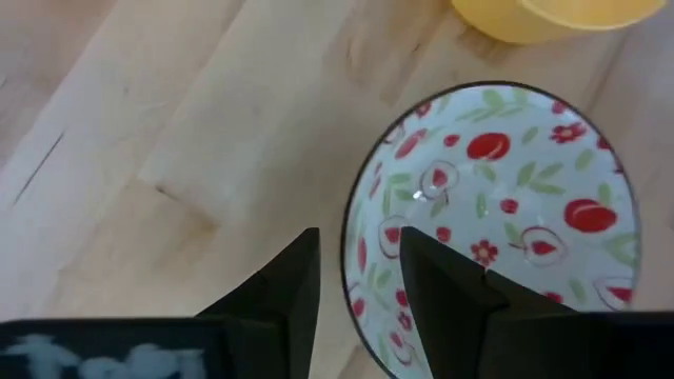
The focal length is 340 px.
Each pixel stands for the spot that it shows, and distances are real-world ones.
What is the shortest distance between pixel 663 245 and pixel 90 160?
313 mm

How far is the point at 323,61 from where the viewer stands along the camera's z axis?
0.545 feet

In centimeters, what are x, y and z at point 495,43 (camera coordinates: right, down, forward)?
(8.5, -7.9, 18.1)

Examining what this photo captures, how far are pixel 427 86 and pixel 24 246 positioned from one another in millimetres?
200

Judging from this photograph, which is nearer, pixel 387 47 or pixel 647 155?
pixel 387 47

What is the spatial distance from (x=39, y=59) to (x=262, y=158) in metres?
0.103

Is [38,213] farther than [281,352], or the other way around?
[38,213]

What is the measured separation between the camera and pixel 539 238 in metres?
0.155

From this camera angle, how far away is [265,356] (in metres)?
0.048

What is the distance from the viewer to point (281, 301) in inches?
2.45

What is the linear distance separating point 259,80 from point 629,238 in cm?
17.1

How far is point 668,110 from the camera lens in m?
0.201

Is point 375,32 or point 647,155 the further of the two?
point 647,155

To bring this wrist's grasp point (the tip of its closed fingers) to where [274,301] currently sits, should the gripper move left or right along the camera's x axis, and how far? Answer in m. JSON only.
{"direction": "left", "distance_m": 0.022}

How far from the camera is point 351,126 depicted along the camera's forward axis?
0.555 ft

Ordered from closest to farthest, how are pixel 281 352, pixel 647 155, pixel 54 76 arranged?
pixel 281 352
pixel 54 76
pixel 647 155

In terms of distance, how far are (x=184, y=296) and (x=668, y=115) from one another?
0.940 feet

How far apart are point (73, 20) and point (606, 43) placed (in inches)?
10.73

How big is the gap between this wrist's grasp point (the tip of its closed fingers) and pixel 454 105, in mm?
65

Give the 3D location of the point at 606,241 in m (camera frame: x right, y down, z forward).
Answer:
(0.111, 0.021, 0.139)

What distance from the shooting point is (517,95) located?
131 mm

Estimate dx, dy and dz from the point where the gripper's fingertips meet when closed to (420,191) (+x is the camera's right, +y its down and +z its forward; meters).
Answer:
(0.028, -0.018, 0.048)

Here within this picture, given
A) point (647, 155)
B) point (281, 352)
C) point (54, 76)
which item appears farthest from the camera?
point (647, 155)

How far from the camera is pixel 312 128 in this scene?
0.545 feet

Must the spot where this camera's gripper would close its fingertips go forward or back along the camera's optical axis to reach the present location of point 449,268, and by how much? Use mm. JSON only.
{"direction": "back", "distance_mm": 34}

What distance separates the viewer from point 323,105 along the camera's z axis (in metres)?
0.167

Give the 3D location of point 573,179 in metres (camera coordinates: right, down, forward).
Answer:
(0.101, -0.005, 0.144)
